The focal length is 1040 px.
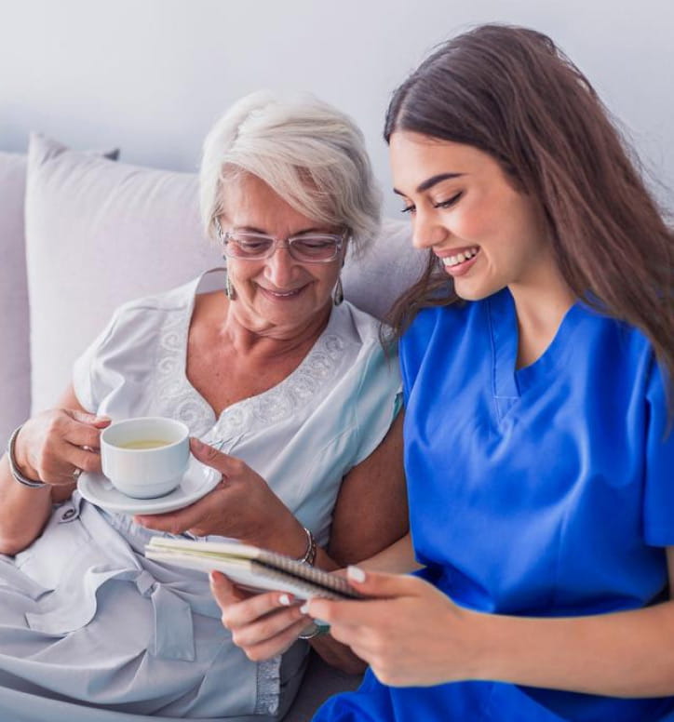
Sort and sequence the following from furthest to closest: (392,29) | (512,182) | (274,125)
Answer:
(392,29)
(274,125)
(512,182)

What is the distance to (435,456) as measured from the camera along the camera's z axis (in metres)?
1.44

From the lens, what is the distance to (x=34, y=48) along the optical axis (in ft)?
8.08

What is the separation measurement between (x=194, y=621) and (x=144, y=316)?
0.53 metres

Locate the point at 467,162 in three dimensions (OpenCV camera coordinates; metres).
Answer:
(0.16, -0.24, 1.28)

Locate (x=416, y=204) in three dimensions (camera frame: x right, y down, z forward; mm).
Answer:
(102, -201, 1336)

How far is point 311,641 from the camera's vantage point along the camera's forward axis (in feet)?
5.31

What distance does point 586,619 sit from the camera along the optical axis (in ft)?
3.97

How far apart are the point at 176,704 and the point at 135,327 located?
62 cm

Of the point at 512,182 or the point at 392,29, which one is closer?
the point at 512,182

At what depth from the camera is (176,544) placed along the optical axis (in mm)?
1102

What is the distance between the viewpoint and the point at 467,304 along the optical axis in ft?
5.07

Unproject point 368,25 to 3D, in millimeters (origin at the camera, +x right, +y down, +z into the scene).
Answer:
(61, -655, 2029)

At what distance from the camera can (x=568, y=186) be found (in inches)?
49.6

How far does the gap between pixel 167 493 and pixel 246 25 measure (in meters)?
1.22

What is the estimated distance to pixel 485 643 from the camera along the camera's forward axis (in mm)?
1148

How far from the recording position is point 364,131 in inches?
83.3

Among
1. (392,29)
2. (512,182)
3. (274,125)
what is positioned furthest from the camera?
(392,29)

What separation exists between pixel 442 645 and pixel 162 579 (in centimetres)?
62

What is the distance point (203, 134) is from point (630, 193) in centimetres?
125

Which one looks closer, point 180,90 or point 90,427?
point 90,427

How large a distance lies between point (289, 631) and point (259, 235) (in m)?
0.61

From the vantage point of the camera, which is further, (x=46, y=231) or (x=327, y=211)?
(x=46, y=231)
